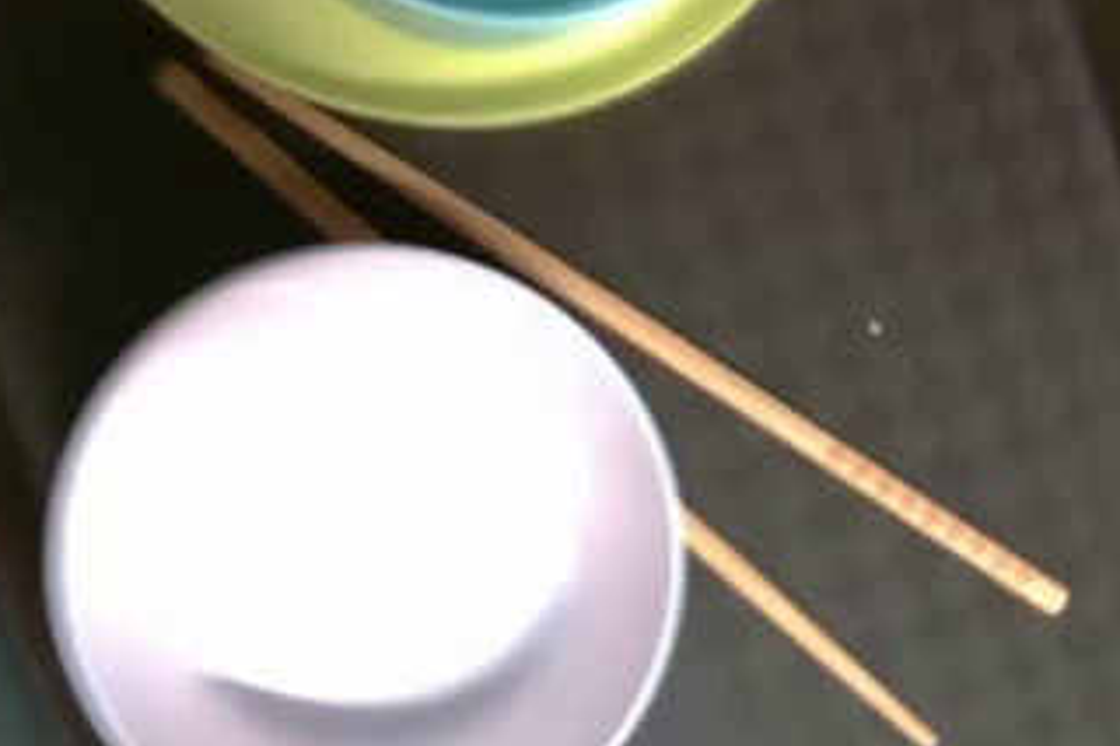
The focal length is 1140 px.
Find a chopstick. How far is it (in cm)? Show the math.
Location: (467, 218)
Edge pixels: (230, 64), (1067, 607)
Size in the image = √((1067 - 230)² + (607 - 64)²) = 998 px
Physical size ≈ 24.0 cm
Depth = focal length · physical size / size in the image = 1140 · 24.0 / 998 = 27.4 cm
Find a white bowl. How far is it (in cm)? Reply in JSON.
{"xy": [365, 569], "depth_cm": 26.3}
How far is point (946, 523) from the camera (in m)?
0.28
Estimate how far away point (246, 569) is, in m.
0.26
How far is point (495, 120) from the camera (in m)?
0.25
